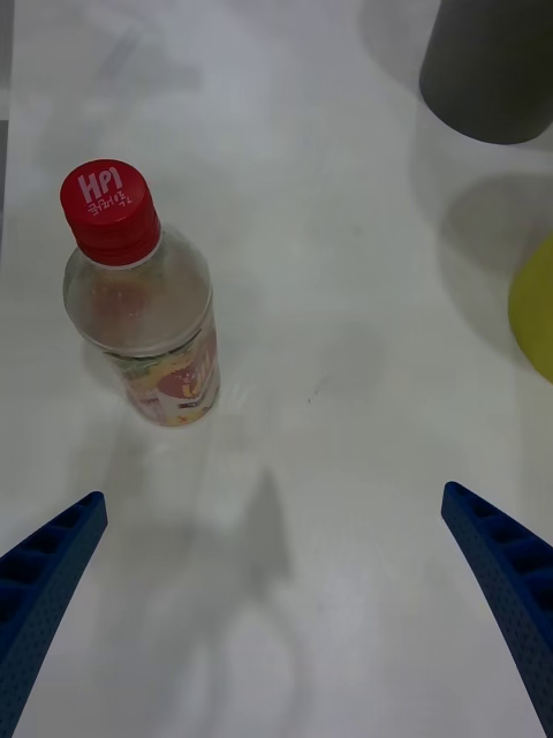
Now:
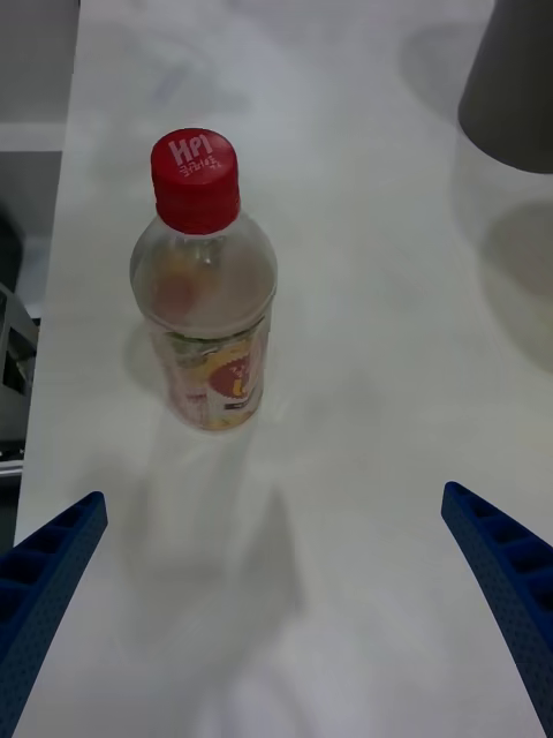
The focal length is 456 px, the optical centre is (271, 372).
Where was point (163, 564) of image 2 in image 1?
[129, 557]
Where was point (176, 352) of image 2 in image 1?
[119, 367]
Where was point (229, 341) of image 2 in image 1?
[167, 357]
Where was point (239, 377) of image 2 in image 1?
[186, 383]
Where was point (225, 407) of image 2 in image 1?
[179, 407]
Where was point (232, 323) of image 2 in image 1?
[167, 341]
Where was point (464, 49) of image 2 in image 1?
[427, 7]
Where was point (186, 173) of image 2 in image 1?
[94, 212]
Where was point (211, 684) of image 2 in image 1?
[179, 664]
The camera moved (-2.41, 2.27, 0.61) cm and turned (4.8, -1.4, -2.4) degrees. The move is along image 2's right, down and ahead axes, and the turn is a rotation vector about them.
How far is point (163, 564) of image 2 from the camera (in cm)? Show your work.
Match in image 1: (129, 557)
Lens distortion: small
Without the rotation = (129, 557) rotated by (-4.8, 1.4, 2.4) degrees = (127, 595)
Shift in x = 127 − 163 = -36 px
Pixels from centre = 127 − 271 = -144 px
Depth = (focal length × move right − pixels from centre × move ahead) / shift = (456 × (-2.41) − (-144) × 0.61) / (-36) = (-1098.96 − (-87.84)) / (-36) = -1011.12 / (-36) = 28.1 cm
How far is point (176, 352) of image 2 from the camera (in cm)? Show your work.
Match in image 1: (119, 367)
Lens distortion: small
Without the rotation = (119, 367) rotated by (-4.8, 1.4, 2.4) degrees = (131, 399)
Shift in y = 399 − 352 = 47 px
Pixels from centre = 399 − 372 = 27 px
Depth = (focal length × move down − pixels from centre × move ahead) / shift = (456 × 2.27 − 27 × 0.61) / 47 = (1035.12 − 16.47) / 47 = 1018.65 / 47 = 21.7 cm
